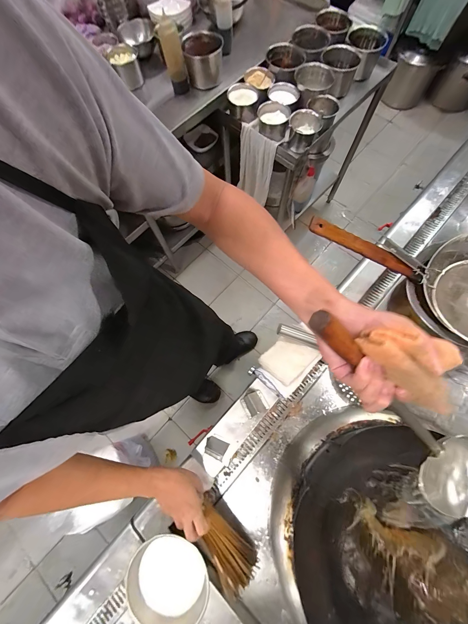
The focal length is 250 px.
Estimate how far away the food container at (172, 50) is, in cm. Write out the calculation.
Endpoints: (163, 17), (185, 94)
Real span ≈ 29.6 cm
Span in the image = √((185 - 163)² + (94 - 17)²) = 80 px
Distance = focal length · real span / span in the image = 250 · 29.6 / 80 = 92.5 cm
